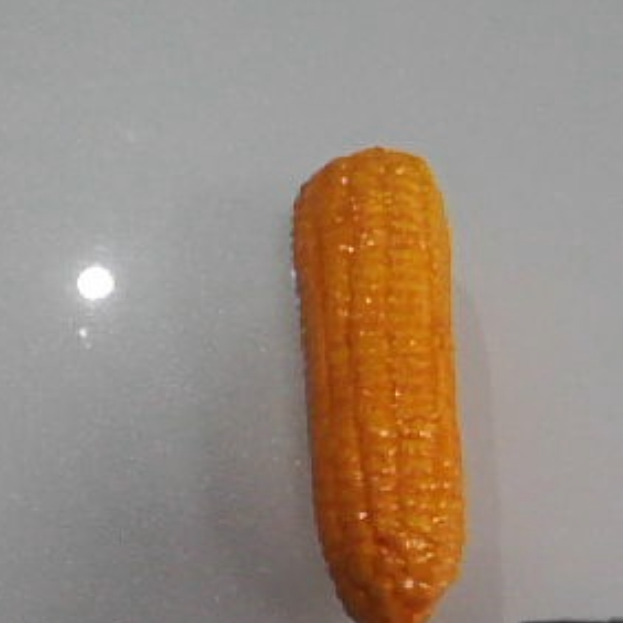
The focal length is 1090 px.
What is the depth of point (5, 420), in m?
0.319
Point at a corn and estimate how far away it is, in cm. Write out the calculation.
Position in the image: (367, 217)
Opposite edges: (309, 402), (454, 394)
Size in pixels = sqrt((454 - 309)^2 + (402 - 394)^2) = 145 px
True size ≈ 3.7 cm
Distance = focal length * true size / size in pixels = 1090 * 3.7 / 145 = 27.8 cm
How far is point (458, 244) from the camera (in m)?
0.333
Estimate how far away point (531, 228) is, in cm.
33.4
